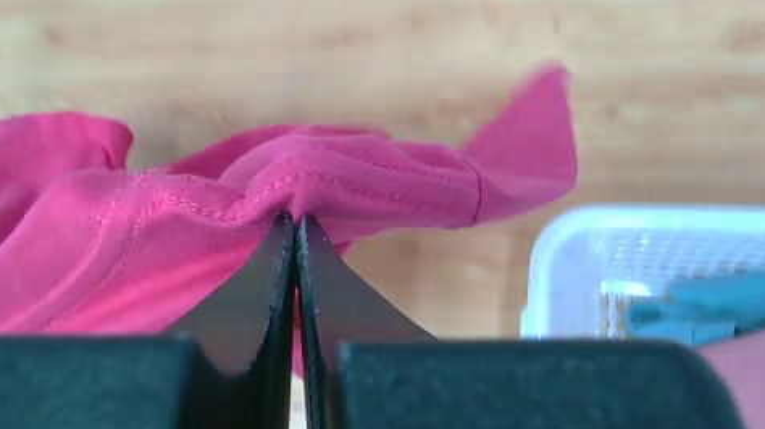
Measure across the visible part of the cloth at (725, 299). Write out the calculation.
Actual size ≈ 3.8 cm
Edges: (723, 275), (729, 338)
Apparent size = √((729 - 723)² + (338 - 275)²) = 63 px
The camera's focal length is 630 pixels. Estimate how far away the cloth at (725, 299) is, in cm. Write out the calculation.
Distance = focal length · actual size / apparent size = 630 · 3.8 / 63 = 38.0 cm
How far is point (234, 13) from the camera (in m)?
0.61
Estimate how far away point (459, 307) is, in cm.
47.7
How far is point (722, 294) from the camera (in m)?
0.39
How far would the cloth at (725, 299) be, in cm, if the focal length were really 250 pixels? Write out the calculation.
Distance = focal length · actual size / apparent size = 250 · 3.8 / 63 = 15.1 cm
